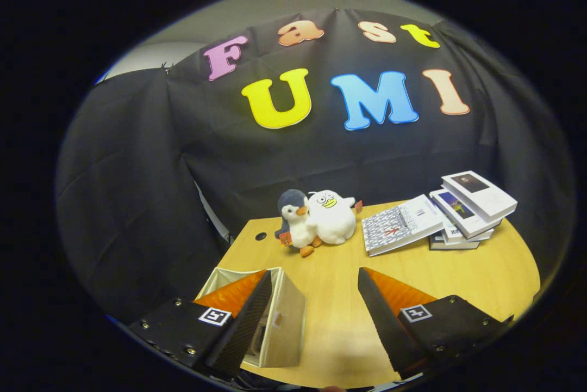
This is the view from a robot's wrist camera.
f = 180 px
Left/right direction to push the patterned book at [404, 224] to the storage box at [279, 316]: left.
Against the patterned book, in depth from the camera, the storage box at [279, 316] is closer.
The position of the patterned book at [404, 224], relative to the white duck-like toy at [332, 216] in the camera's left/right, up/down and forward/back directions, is 21.9 cm right, 2.4 cm down and 6.1 cm back.
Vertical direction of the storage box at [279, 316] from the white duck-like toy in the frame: down
